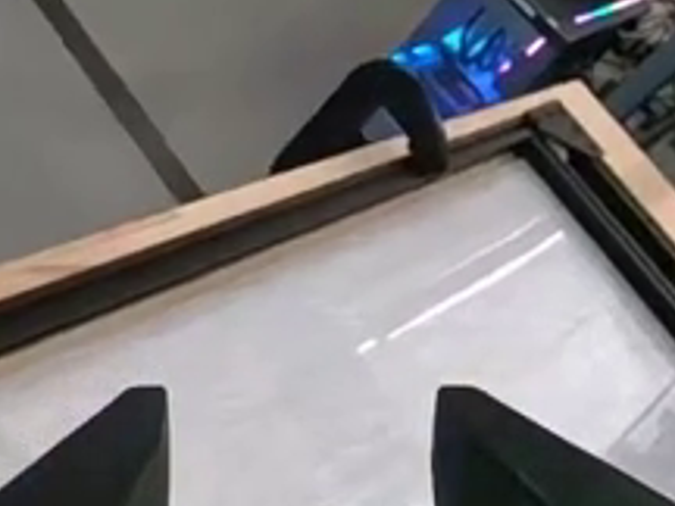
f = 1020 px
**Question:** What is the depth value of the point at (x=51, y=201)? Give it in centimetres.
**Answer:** 174.6 cm

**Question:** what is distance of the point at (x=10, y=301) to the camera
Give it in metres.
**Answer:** 0.463 m

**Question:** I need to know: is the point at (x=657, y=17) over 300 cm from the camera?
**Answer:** no

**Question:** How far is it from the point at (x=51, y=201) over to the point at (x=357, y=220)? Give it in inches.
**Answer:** 47.1 in

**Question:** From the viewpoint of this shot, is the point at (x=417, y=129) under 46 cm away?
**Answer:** no

